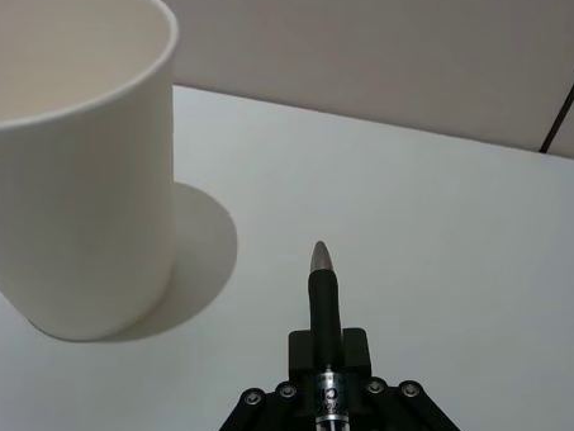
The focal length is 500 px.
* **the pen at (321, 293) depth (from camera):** 0.171m
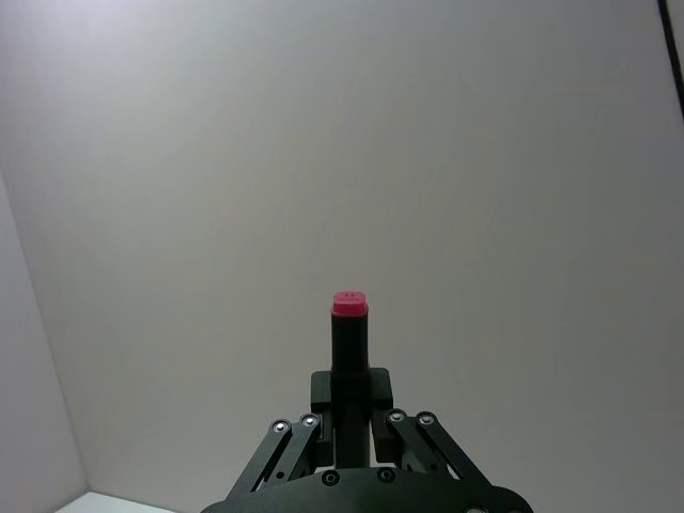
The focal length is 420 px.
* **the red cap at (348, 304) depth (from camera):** 0.156m
